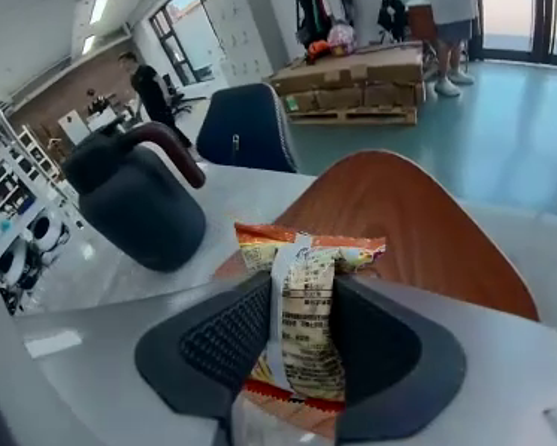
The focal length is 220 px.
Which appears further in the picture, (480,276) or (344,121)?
(344,121)

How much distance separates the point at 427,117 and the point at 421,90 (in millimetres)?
295

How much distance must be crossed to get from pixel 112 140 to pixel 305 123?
6.317ft

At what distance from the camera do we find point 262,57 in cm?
253.5

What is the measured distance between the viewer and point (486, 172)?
975 mm

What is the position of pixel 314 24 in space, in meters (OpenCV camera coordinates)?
(0.323, -1.988, 1.703)

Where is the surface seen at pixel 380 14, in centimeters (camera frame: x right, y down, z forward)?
(91.1, -187.4, 136.3)

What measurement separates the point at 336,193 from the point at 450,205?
0.12m

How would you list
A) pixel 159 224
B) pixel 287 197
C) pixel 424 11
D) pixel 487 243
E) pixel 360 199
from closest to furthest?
pixel 487 243
pixel 360 199
pixel 159 224
pixel 287 197
pixel 424 11

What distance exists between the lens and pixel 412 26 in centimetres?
137.9

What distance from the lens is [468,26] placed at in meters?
0.91

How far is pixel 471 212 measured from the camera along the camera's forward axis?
22.2cm

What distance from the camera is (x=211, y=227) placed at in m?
0.39

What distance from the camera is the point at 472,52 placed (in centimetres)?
148.6

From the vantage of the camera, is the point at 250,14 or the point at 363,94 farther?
the point at 250,14

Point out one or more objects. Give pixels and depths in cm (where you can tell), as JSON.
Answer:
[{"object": "brown wooden bowl", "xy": [429, 221], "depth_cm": 19.5}, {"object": "orange snack packet", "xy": [308, 305]}]

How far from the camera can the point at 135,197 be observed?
0.26m

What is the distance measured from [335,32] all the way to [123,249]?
205.1 centimetres
